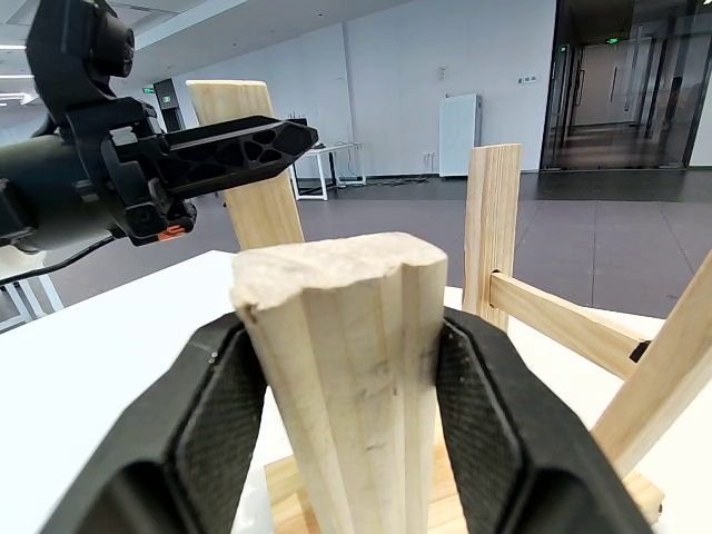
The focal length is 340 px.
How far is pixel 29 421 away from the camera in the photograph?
363mm

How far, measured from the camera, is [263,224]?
0.185m

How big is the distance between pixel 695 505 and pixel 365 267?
30.7 centimetres

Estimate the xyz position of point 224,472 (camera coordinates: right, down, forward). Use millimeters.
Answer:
(-26, 37, 68)

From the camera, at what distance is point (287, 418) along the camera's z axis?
8.8 cm

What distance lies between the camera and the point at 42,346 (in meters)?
0.506

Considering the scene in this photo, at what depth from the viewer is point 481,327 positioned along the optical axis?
81mm

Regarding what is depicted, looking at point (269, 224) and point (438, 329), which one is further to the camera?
point (269, 224)

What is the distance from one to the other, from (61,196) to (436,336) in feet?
0.569

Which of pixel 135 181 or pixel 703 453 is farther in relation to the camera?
pixel 703 453

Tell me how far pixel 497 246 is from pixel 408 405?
0.166 metres

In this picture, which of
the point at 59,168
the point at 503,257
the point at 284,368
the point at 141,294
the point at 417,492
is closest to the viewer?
the point at 284,368

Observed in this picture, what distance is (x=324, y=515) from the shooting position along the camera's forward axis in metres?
0.110

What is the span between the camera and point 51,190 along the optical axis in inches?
5.89

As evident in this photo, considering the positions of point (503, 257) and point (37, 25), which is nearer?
point (37, 25)

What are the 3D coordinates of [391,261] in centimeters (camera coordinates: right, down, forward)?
(0.9, -0.6, 8.0)

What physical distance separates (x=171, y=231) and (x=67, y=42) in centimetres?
8.7

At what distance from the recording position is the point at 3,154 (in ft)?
0.486

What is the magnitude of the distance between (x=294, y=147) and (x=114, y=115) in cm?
7.9

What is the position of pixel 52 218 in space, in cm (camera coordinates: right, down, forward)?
(-13.8, -3.2, 15.4)

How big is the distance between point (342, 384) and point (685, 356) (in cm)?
12.4

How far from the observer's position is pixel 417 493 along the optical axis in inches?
4.65

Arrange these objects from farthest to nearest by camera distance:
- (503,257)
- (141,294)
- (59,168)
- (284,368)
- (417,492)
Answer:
(141,294), (503,257), (59,168), (417,492), (284,368)
